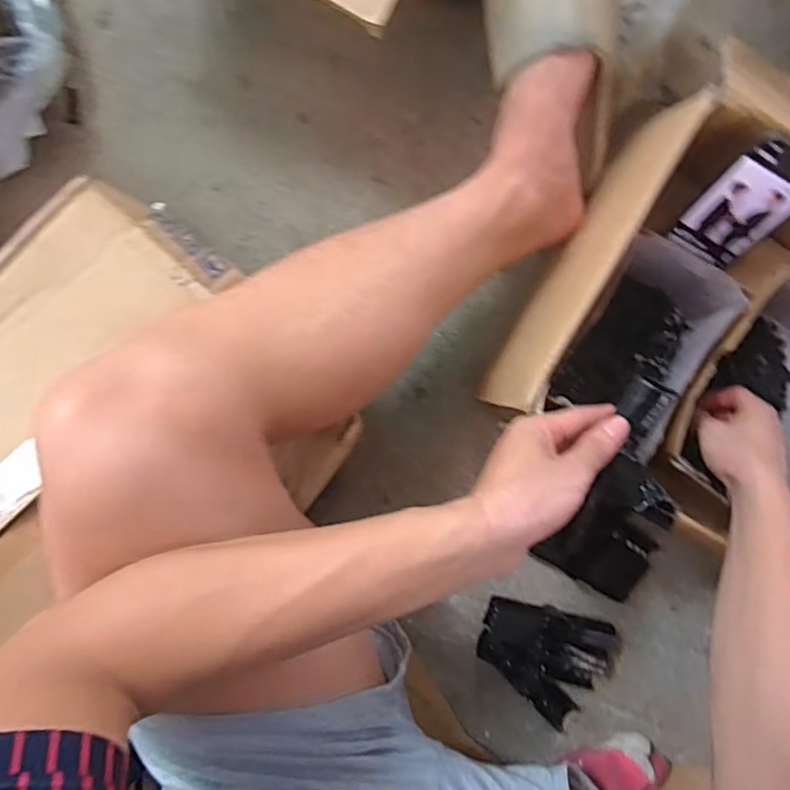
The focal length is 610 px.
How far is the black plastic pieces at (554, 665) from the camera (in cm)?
62.6
